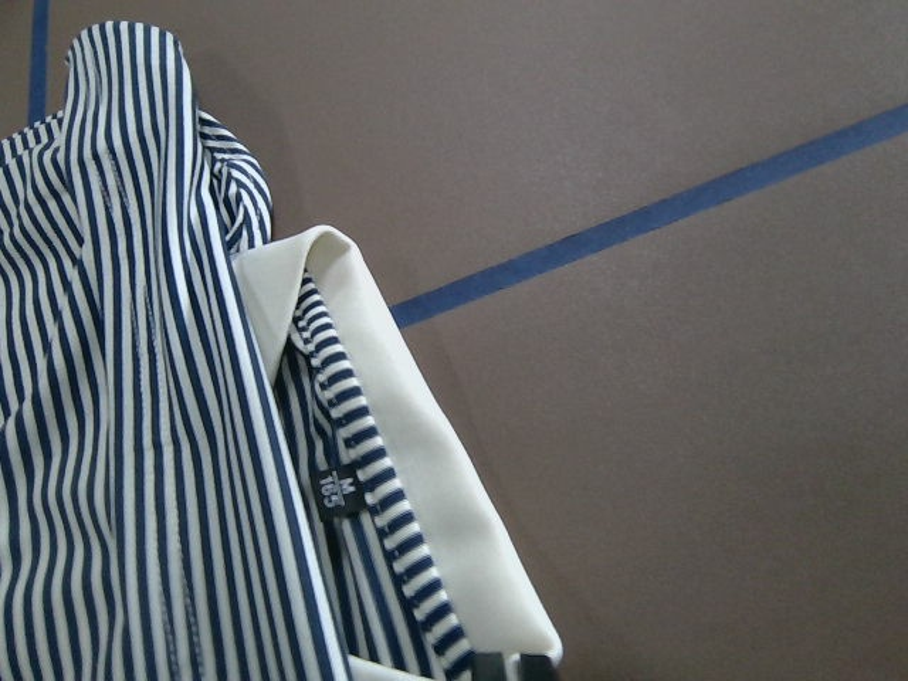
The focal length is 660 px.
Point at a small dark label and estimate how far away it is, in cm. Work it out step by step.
Position in the image: (335, 485)
Edge pixels: (332, 468), (343, 515)
Span in pixels = √((343 - 332)² + (515 - 468)²) = 48 px
Real span ≈ 1.4 cm
Depth = focal length × real span / span in pixels = 660 × 1.4 / 48 = 19.2 cm
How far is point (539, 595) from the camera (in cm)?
17.5
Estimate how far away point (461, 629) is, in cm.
16.8
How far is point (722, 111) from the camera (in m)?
0.233
